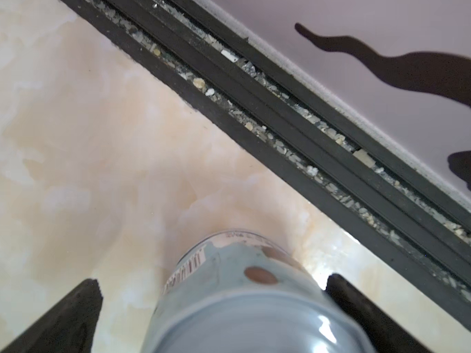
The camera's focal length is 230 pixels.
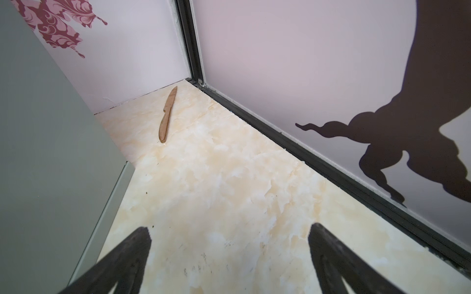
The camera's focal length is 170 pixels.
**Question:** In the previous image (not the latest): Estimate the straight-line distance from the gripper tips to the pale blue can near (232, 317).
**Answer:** Straight-line range from the fingertips to the pale blue can near (232, 317): 3.9 centimetres.

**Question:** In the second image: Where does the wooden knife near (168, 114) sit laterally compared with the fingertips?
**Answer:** Laterally, the wooden knife near (168, 114) lies away from the gripper tips by 13.3 centimetres left.

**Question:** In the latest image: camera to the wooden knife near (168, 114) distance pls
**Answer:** The range from the camera to the wooden knife near (168, 114) is 37.6 centimetres.

